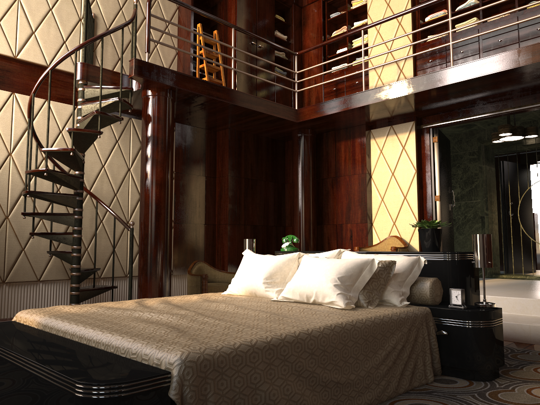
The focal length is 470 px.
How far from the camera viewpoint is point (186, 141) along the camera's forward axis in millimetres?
5767

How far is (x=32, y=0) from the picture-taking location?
457 centimetres

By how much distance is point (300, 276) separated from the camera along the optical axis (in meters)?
2.58

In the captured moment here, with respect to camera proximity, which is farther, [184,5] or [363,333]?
[184,5]

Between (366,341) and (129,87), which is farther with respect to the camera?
(129,87)

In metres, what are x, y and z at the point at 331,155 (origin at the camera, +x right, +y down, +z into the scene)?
(0.81, -0.61, 6.08)

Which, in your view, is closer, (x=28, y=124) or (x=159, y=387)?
(x=159, y=387)

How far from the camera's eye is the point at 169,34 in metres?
4.47

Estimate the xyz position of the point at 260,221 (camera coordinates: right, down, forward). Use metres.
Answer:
(-0.12, 0.25, 6.24)

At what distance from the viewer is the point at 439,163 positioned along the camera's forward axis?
5.35 meters

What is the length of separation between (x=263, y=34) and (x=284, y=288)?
14.6 feet

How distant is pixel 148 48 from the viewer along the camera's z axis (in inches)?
169

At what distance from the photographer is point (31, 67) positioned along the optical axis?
182 inches

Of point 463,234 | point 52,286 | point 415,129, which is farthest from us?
point 463,234

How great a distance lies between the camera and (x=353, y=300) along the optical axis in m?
2.40

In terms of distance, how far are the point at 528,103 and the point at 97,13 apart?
4.58m

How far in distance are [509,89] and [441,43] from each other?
3.70ft

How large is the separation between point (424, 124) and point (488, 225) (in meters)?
1.98

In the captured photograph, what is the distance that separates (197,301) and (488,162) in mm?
5370

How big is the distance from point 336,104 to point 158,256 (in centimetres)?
258

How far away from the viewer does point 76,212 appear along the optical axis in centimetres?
415

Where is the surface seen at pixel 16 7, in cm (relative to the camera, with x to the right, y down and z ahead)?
(-242, -186, 446)

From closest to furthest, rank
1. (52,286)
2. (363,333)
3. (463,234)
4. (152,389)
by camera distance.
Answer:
(152,389), (363,333), (52,286), (463,234)
